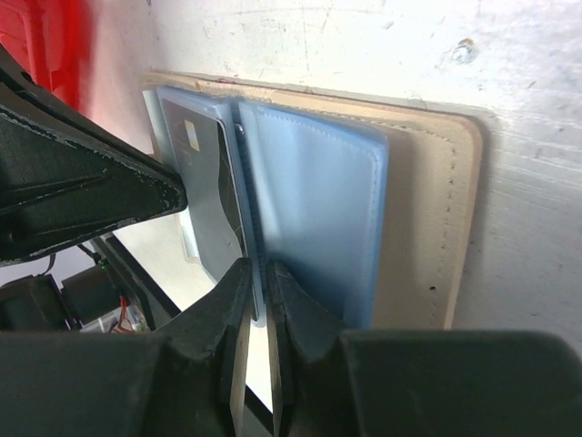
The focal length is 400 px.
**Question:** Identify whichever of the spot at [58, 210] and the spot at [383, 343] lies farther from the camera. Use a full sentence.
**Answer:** Between the spot at [58, 210] and the spot at [383, 343], the greater distance from the camera belongs to the spot at [58, 210].

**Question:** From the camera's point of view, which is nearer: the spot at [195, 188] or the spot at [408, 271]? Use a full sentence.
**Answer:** Comparing the spot at [195, 188] with the spot at [408, 271], the nearer to the camera is the spot at [408, 271].

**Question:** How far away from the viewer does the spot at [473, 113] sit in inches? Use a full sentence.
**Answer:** The spot at [473, 113] has a depth from the camera of 2.9 inches.

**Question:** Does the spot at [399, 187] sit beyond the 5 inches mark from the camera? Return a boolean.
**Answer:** false

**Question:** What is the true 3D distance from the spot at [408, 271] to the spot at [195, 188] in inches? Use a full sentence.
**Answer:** The direct distance between the spot at [408, 271] and the spot at [195, 188] works out to 4.0 inches.

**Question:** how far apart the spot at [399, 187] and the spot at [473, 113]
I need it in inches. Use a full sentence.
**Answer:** The vector from the spot at [399, 187] to the spot at [473, 113] has a length of 0.9 inches.

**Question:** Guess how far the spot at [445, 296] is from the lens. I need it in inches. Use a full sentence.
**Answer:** The image puts the spot at [445, 296] at a depth of 3.6 inches.

